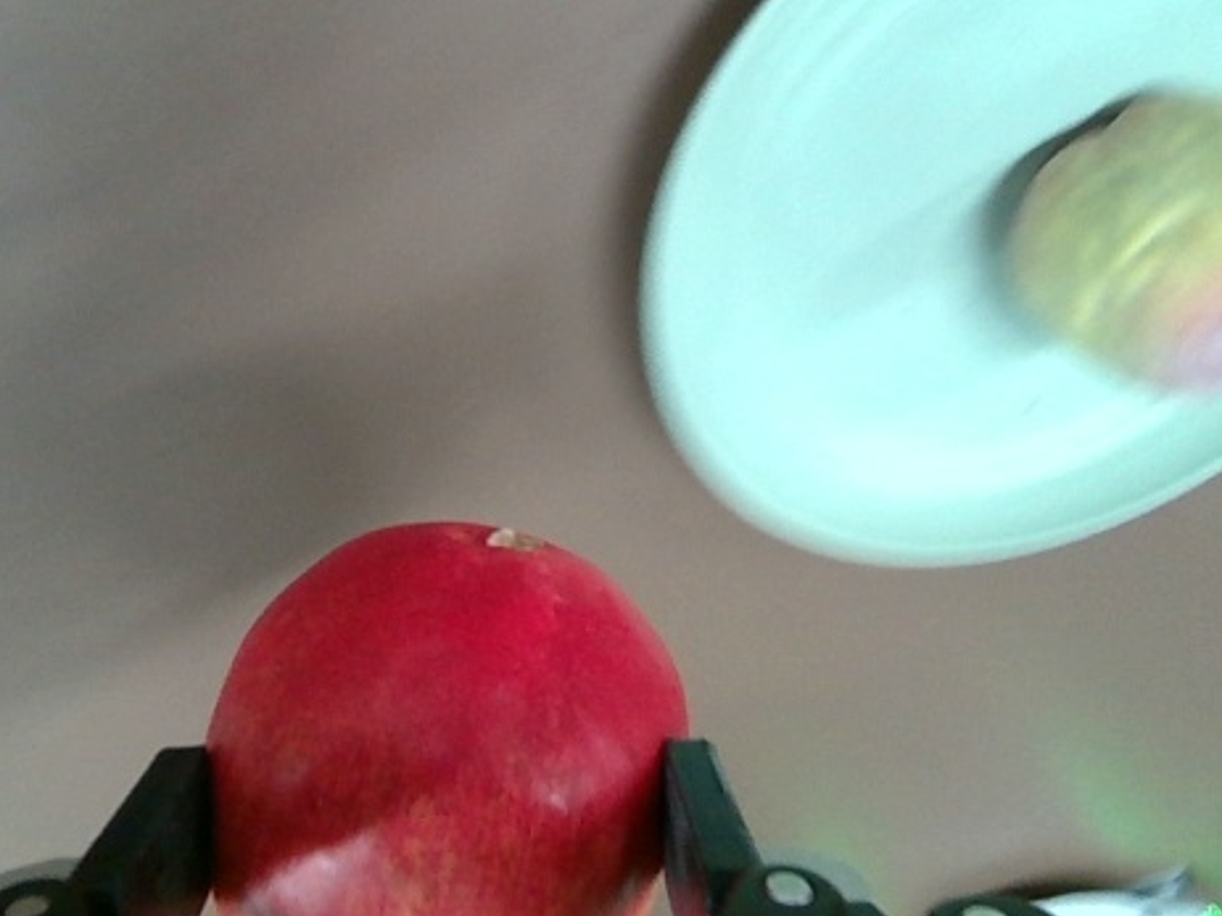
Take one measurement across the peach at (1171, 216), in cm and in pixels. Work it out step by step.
Real span: about 7.7 cm
Opposite edges: (1171, 93), (1171, 392)
Span in the image = 392 - 93 = 299 px
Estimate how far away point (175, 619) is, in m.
0.36
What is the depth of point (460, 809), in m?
0.13
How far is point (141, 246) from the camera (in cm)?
27.7
